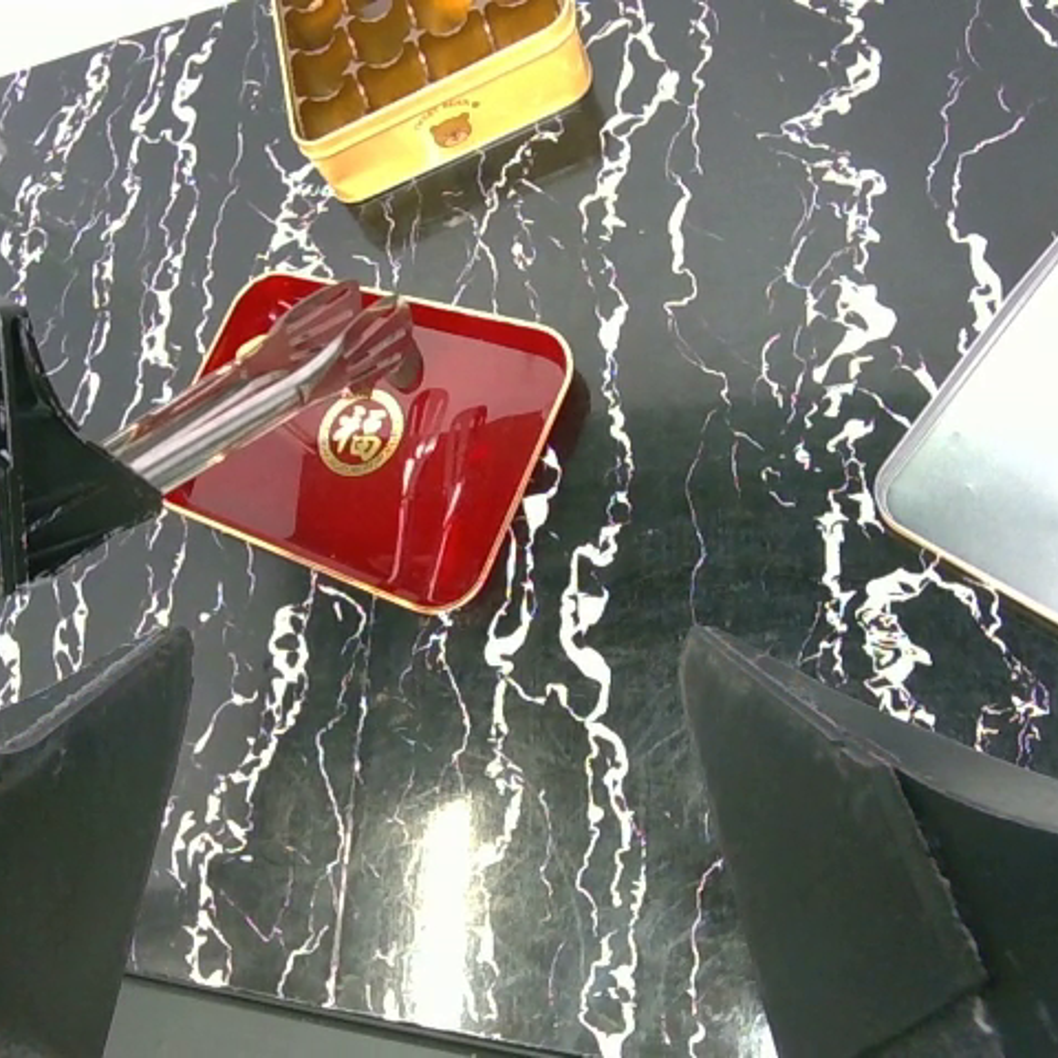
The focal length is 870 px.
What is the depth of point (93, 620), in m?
0.550
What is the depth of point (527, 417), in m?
0.473
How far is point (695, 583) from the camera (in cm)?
41.6
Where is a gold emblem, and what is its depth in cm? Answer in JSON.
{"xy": [362, 428], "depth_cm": 51.2}
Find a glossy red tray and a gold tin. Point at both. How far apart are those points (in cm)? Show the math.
Glossy red tray: at (386, 490), depth ≈ 49.3 cm
Gold tin: at (441, 78), depth ≈ 51.7 cm
Gap in the image plane ≈ 25.2 cm
Depth gap = 51.7 − 49.3 = 2.4 cm
Straight-line distance = √(gap in the image plane² + depth gap²) = √(25.2² + 2.4²) = 25.3 cm
